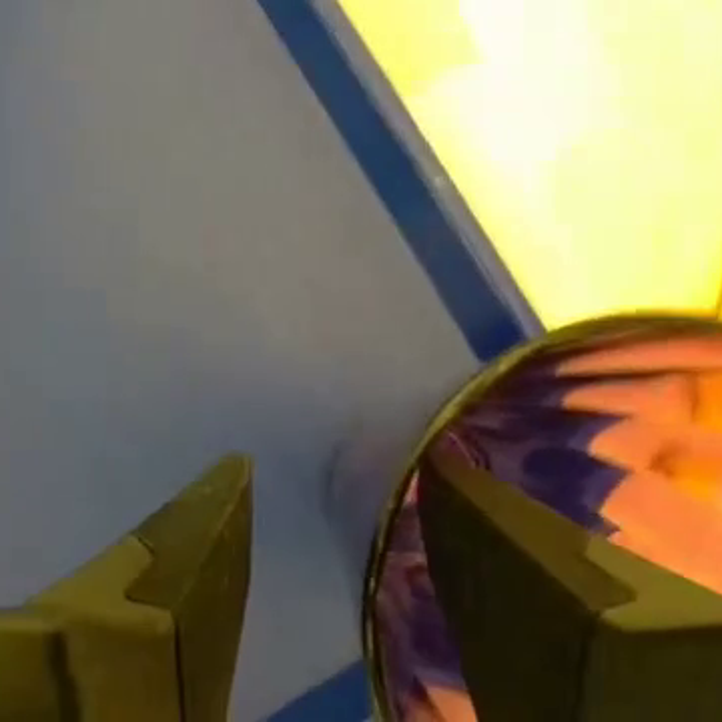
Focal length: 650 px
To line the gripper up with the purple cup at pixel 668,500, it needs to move 0.146 m to the right.
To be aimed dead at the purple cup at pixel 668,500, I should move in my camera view down.
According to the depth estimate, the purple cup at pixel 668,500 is 0.254 m from the camera.
